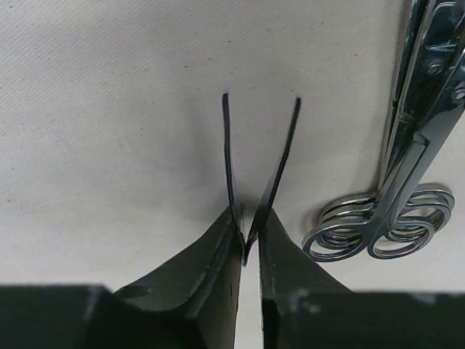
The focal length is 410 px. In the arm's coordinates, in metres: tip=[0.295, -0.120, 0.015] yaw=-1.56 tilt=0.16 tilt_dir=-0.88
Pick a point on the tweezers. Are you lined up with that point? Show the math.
Tweezers: pixel (230, 162)
Where the gripper would land: (252, 213)
Gap right in the picture ≈ -0.007 m
Gap up in the picture ≈ 0.028 m
Picture right, in the arm's axes = (cos(yaw), sin(yaw)) = (cos(-1.56), sin(-1.56)) = (0.011, -1.000)
Picture up, in the arm's axes = (-sin(yaw), cos(yaw)) = (1.000, 0.011)
Move = gap right × picture right + gap up × picture up = -0.007 × (0.011, -1.000) + 0.028 × (1.000, 0.011) = (0.028, 0.007) m
Goal = tip + move = (0.295, -0.120) + (0.028, 0.007) = (0.323, -0.113) m
Length of the move = √(0.028² + 0.007²) = 0.029 m
Lined up (within 0.02 m)? 0.029 ≥ 0.02, so no
